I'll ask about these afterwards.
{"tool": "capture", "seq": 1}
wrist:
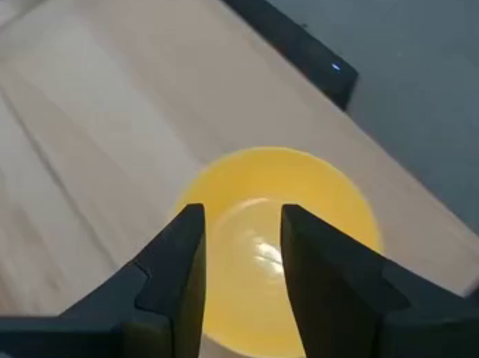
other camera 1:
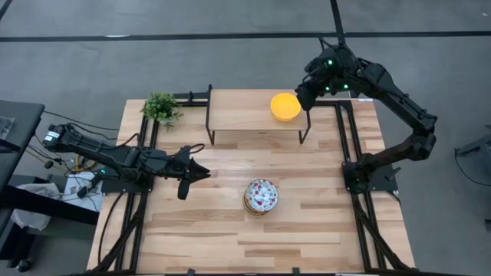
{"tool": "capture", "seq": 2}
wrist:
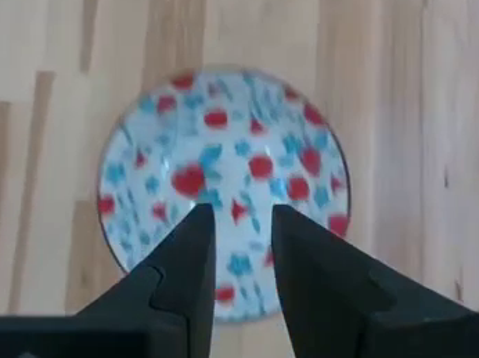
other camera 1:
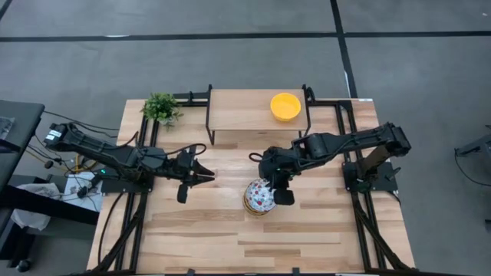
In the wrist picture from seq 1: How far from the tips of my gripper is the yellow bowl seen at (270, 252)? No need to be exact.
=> The fingertips are 0.18 meters from the yellow bowl seen at (270, 252).
